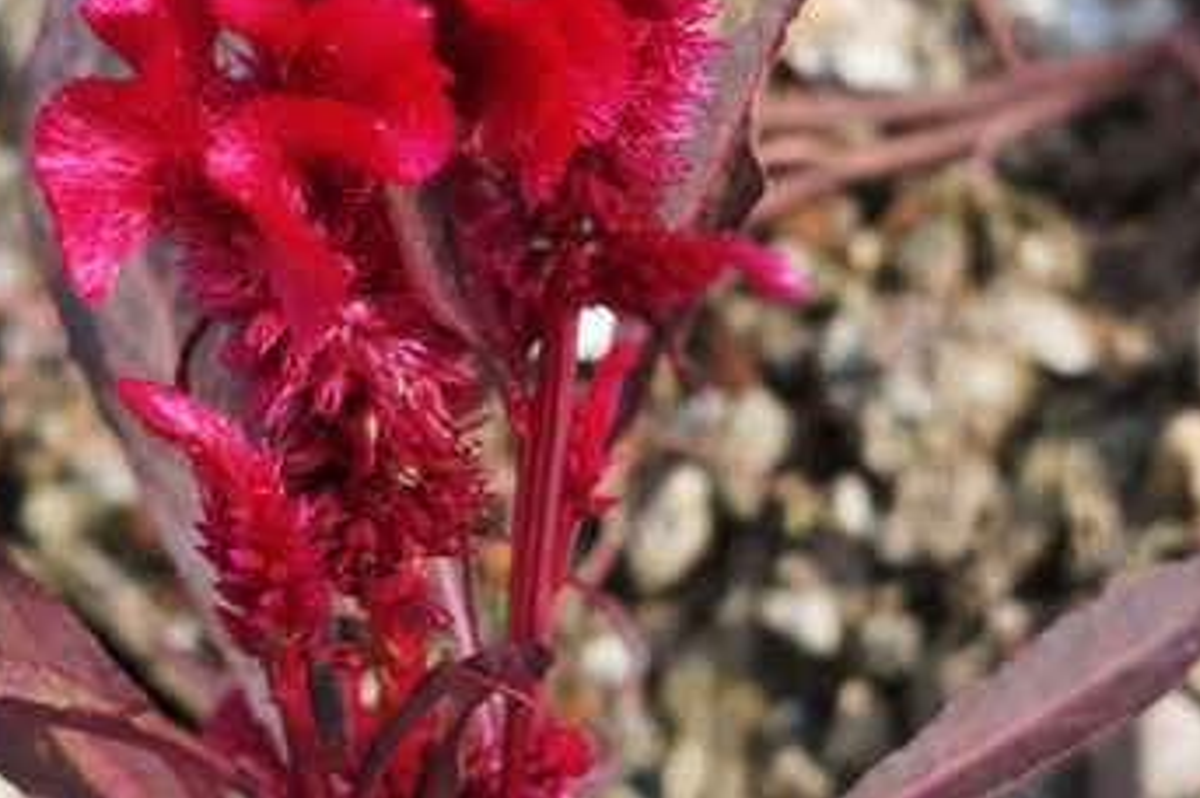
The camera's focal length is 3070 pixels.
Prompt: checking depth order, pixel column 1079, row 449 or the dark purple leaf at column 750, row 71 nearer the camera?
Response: The dark purple leaf at column 750, row 71

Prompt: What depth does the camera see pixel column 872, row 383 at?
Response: About 53.4 centimetres

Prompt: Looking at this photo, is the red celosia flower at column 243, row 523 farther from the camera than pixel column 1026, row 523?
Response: No

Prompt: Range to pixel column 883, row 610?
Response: About 51.5 centimetres

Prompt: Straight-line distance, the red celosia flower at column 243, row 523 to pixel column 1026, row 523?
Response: About 22.4 centimetres

